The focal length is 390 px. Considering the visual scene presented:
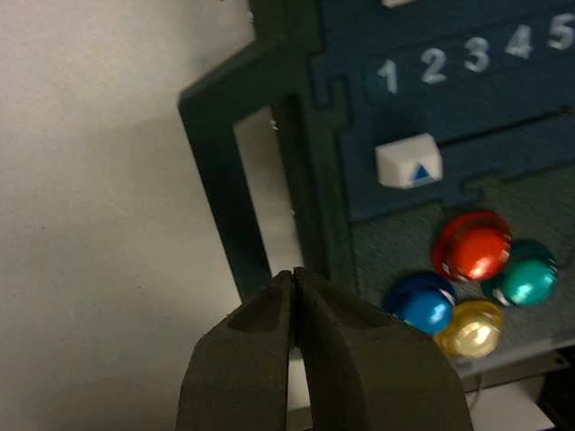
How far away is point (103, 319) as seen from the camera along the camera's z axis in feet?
0.826

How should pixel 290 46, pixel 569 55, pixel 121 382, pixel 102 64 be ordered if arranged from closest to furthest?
1. pixel 290 46
2. pixel 569 55
3. pixel 102 64
4. pixel 121 382

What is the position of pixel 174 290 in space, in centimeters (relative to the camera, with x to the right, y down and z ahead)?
(-7.4, 5.0, 25.3)

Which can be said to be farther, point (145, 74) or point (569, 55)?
point (145, 74)

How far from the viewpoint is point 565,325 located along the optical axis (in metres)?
0.208

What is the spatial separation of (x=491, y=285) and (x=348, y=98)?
111 mm

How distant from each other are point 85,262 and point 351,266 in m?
0.165

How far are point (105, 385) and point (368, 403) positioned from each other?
0.890 feet

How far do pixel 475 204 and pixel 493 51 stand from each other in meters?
0.058

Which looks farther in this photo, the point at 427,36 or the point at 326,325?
the point at 427,36

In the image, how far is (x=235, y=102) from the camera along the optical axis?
12.3 centimetres

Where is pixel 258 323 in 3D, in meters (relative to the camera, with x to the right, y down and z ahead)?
(-0.007, 0.026, 0.092)

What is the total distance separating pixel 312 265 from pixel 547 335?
138mm

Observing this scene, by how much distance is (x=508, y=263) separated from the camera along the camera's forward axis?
17.3 cm

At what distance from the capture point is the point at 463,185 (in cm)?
15.5

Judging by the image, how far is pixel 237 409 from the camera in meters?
0.068

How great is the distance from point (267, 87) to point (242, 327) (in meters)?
0.075

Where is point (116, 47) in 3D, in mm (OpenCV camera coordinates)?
(-83, -82, 184)

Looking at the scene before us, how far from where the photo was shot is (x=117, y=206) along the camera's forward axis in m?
0.220

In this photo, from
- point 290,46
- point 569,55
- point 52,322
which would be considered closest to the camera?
point 290,46

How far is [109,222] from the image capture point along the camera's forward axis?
8.78 inches

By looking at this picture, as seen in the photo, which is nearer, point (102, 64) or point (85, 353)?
point (102, 64)

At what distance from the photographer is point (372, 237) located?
15.7 cm
